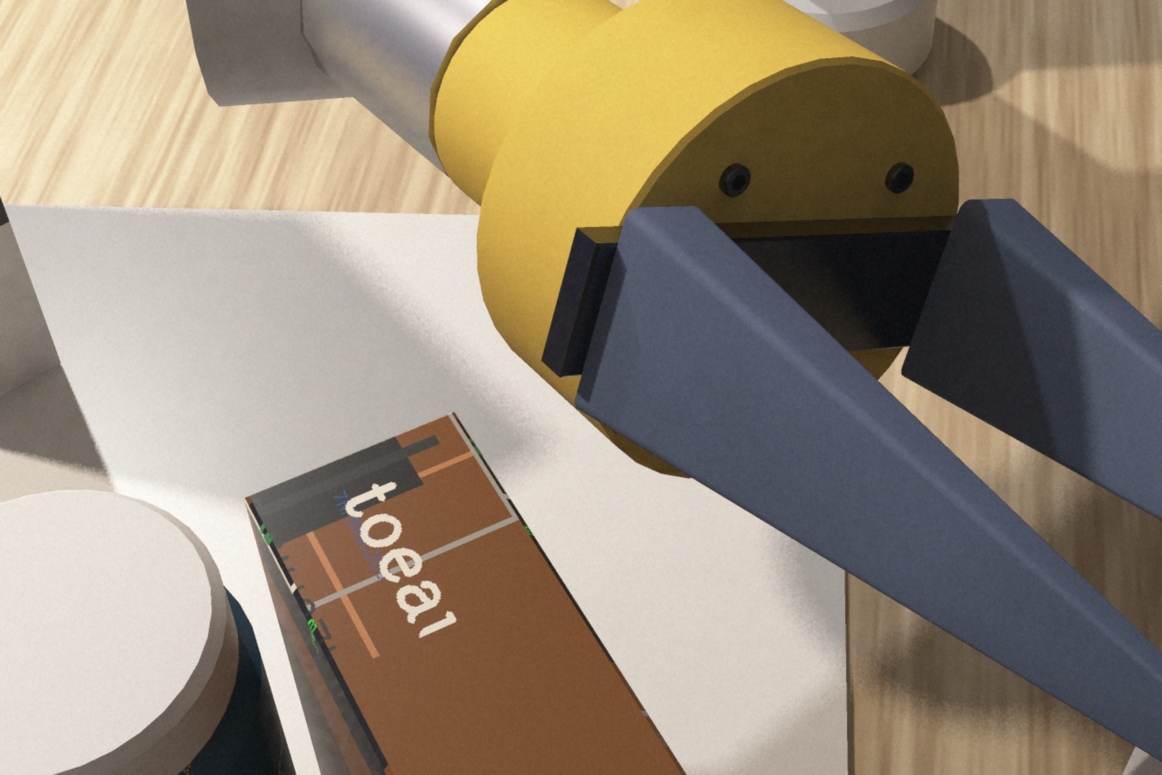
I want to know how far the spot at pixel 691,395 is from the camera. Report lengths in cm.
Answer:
25.7
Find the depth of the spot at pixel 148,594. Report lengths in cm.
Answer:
30.2
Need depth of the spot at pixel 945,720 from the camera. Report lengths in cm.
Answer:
45.7
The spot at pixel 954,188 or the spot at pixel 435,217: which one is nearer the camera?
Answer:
spot at pixel 954,188
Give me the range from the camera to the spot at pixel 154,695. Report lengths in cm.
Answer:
29.0
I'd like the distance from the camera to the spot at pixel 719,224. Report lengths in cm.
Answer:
28.1
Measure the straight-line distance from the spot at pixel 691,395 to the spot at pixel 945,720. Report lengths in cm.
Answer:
22.6
